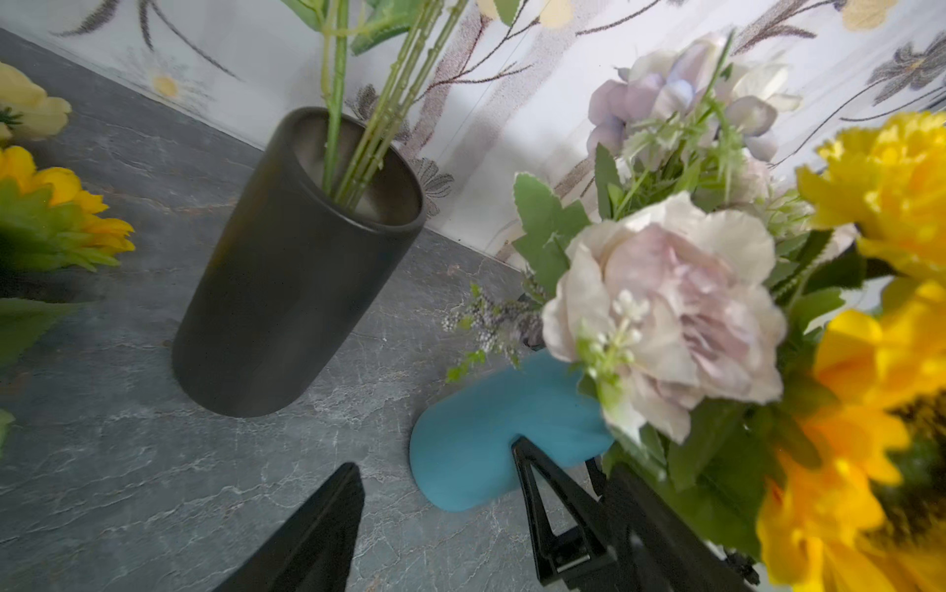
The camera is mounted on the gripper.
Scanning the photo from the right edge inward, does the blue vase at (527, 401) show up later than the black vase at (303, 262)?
no
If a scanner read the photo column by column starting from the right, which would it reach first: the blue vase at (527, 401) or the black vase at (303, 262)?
the blue vase
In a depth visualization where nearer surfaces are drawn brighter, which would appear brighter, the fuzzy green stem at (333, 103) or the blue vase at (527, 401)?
the fuzzy green stem
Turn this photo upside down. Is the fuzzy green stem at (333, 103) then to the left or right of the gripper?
right
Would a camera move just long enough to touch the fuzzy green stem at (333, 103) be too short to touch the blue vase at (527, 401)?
yes
